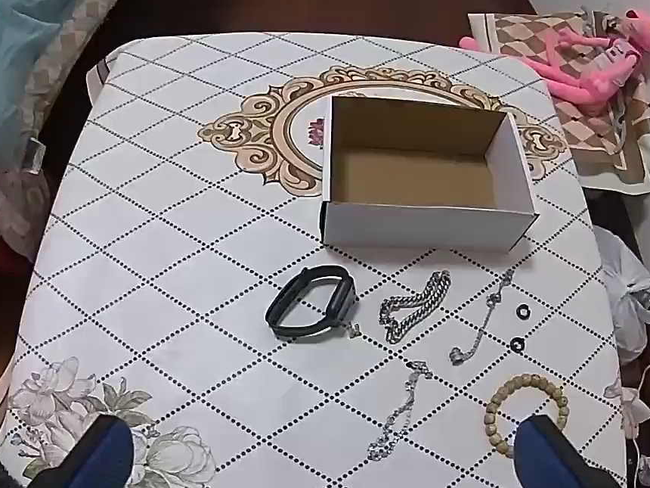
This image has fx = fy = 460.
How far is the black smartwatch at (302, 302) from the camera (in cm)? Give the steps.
Real size ~ 7.3 cm
Edge pixels: (266, 312), (354, 290)
Size in pixels = sqrt((354 - 266)**2 + (312 - 290)**2) = 91 px
Distance = focal length * real size / size in pixels = 460 * 7.3 / 91 = 36.9 cm
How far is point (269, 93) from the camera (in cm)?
49.2
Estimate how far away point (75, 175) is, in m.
0.438
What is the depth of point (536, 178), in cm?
45.9
